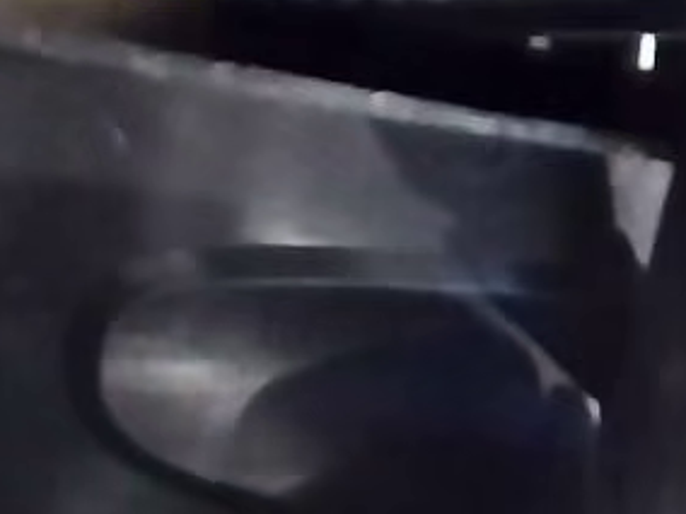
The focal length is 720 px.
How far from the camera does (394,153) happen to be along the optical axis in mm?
79

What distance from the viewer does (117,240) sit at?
0.321 ft

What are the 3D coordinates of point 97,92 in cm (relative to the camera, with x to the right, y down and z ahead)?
(-2.6, -1.8, 8.6)

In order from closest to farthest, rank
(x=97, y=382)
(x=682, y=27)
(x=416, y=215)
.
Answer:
1. (x=682, y=27)
2. (x=416, y=215)
3. (x=97, y=382)

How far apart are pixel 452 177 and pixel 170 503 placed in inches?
2.63

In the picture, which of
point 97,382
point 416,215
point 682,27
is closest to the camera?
point 682,27

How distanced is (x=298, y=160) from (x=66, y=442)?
57 mm

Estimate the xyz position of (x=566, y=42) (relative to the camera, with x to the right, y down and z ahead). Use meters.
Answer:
(0.023, -0.023, 0.073)

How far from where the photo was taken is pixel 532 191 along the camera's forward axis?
0.254 feet

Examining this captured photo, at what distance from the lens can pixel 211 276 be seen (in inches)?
3.87

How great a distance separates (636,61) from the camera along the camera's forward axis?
0.079 m

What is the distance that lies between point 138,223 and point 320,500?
0.048m

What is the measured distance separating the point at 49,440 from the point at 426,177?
6.8 centimetres

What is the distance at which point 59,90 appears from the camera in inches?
3.48

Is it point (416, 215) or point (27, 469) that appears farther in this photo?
point (27, 469)

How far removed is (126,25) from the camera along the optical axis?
0.262 ft

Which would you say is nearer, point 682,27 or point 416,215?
point 682,27

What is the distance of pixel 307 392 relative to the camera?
104mm

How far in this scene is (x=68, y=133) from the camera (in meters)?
0.090

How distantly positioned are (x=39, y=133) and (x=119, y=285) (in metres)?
0.021

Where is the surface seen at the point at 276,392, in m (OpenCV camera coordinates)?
(-0.008, 0.018, 0.106)
